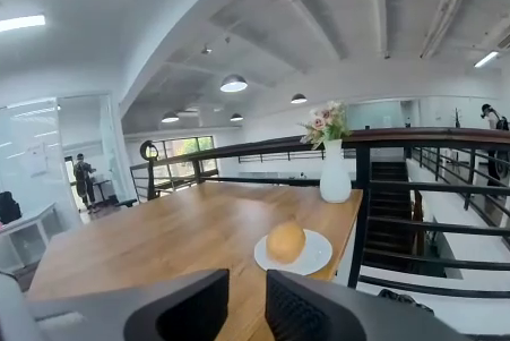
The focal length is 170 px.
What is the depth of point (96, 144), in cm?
315.6
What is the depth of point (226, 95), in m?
6.222
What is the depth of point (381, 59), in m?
3.341
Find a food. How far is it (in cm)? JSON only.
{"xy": [286, 240], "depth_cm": 29.3}
